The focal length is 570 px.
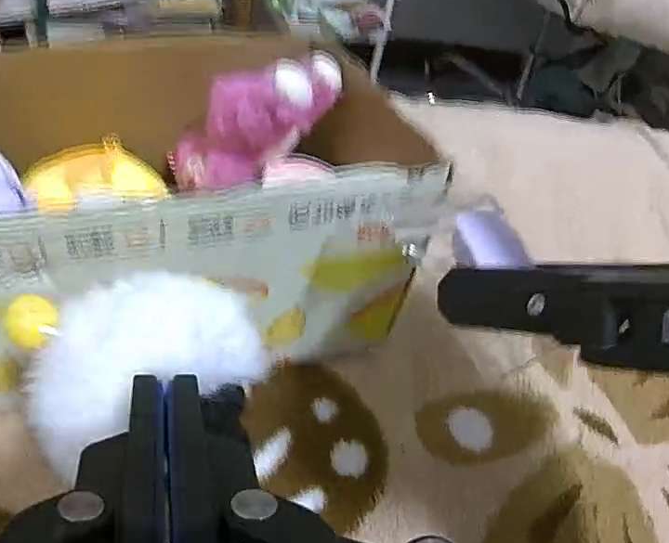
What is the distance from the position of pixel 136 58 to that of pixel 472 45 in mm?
1499

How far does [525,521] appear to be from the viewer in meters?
0.266

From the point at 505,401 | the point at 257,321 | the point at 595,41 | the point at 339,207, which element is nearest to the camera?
the point at 339,207

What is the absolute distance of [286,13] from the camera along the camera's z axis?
88.5 centimetres

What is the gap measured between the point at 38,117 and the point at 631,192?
0.525m

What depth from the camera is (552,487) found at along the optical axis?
0.925ft

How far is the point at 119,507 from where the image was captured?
7.6 centimetres

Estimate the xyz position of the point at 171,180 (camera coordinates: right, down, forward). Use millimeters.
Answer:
(-96, -54, 328)

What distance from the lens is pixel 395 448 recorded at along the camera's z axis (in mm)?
274

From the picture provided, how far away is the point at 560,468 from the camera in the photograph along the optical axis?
291mm

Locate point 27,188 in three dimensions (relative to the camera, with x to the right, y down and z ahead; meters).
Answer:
(-0.154, -0.042, 0.258)

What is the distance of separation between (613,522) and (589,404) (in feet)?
0.249

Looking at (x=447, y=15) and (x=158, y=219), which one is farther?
(x=447, y=15)

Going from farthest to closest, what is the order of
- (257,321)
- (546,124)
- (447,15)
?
(447,15), (546,124), (257,321)

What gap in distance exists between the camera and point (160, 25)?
3.157ft

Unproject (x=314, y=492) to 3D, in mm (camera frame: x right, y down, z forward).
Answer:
(-5, 100, 248)

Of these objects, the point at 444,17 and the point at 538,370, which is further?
the point at 444,17

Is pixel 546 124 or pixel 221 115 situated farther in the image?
pixel 546 124

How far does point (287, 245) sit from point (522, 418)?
0.181 meters

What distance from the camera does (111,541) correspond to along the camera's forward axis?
0.236 ft

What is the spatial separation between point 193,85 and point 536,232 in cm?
27.6

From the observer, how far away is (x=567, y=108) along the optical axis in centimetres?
150.8

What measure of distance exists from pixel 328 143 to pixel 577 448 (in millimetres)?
227
